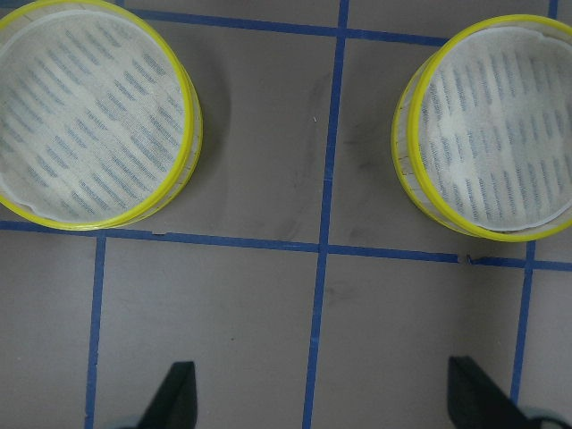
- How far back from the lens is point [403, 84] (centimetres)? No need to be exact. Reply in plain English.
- Approximately 46 centimetres.
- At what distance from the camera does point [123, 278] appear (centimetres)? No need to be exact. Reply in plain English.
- 45 centimetres or so.
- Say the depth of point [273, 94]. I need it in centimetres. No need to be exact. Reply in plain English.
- Estimated at 45 centimetres.
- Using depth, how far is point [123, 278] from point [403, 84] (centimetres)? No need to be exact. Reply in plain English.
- Best guess: 38 centimetres.
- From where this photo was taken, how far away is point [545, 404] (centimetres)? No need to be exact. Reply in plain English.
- Point [545, 404] sits about 48 centimetres away.
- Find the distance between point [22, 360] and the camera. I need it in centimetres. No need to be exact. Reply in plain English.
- Somewhere near 45 centimetres.
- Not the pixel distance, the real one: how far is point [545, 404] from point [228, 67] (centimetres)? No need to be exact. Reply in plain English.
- The distance is about 53 centimetres.
